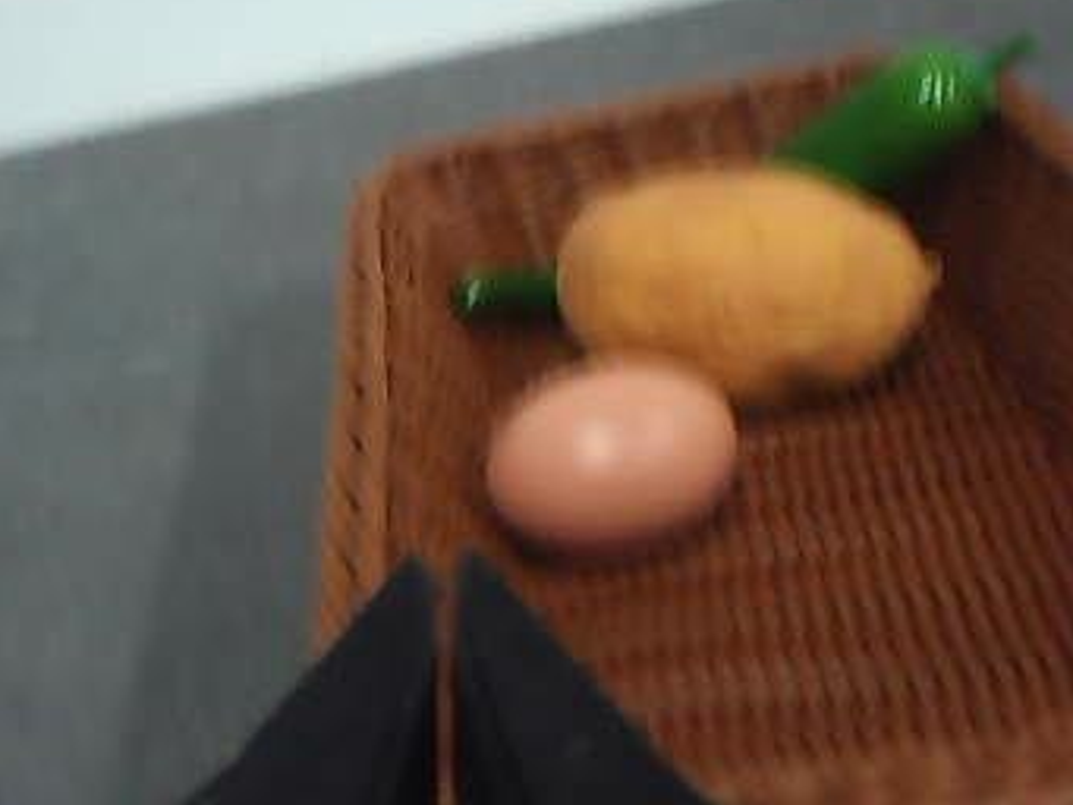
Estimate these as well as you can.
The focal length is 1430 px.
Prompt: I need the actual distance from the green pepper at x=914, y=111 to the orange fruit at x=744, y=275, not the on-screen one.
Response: Best guess: 3.4 inches.

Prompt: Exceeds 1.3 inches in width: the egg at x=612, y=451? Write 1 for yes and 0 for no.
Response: 1

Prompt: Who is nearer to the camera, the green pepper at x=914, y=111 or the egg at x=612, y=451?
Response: The egg is nearer the lens.

